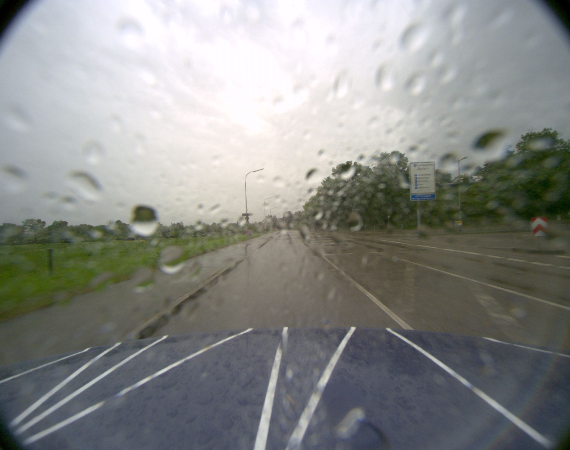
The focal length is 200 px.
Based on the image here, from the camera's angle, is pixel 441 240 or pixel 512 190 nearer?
pixel 441 240

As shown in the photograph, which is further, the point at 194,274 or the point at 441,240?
the point at 441,240

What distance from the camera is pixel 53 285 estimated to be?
547cm

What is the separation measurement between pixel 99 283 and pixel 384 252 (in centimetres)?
1206

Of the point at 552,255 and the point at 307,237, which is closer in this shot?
the point at 552,255

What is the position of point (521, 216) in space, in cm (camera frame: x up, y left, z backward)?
(166, -3729, -3174)

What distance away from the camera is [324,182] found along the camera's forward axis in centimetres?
5316

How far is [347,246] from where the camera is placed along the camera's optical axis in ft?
47.5

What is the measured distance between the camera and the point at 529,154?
94.5 feet

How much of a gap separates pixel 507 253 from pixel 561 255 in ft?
4.59

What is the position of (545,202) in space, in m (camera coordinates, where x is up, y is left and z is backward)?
(3.76, -39.14, -30.20)

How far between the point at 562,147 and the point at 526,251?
38.3 metres

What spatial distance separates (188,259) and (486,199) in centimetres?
4532

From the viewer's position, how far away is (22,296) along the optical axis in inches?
170

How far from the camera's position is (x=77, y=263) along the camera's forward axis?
2478cm

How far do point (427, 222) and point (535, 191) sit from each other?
13.4 meters

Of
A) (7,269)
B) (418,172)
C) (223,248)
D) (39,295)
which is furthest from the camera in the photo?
(7,269)

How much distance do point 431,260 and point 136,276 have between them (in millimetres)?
10793

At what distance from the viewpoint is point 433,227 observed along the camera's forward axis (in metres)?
35.5

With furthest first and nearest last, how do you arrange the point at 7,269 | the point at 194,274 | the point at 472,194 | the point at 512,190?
the point at 472,194, the point at 512,190, the point at 7,269, the point at 194,274

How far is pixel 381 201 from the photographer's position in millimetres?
42531

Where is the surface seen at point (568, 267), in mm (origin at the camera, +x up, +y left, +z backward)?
(-1261, -8782, -6218)

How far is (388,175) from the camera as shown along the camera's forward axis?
38.1 meters
